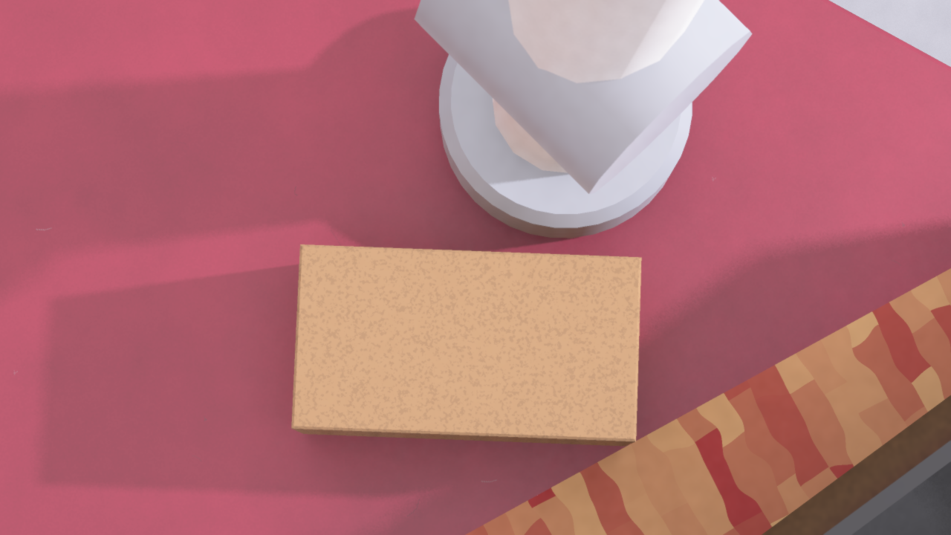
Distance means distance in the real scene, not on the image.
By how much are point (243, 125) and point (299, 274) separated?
80 mm

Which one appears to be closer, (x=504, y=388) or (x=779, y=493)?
(x=504, y=388)

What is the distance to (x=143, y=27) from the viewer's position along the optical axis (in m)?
0.759

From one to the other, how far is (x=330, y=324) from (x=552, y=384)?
0.073 metres

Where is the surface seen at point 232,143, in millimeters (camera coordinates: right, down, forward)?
(-84, -43, 755)

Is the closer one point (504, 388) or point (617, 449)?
point (504, 388)

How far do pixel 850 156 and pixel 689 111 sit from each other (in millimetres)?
68

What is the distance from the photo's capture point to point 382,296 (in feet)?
2.288

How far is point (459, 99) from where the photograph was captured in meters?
0.721

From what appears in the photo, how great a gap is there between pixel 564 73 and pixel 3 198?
10.04 inches

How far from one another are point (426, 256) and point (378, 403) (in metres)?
0.049

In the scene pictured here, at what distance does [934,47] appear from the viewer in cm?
154.2

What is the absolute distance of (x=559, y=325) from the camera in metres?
0.697

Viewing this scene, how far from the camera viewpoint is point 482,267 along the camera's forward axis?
69.9 cm

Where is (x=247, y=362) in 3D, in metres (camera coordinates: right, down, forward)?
(-0.078, 0.032, 0.746)

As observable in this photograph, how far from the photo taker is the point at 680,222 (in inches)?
29.60

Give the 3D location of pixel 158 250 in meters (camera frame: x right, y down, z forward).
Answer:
(-0.109, -0.006, 0.750)

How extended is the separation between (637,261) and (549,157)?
4.4 centimetres

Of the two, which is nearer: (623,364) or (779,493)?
(623,364)

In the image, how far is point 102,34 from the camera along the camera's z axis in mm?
759

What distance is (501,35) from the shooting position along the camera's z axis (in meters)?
0.588
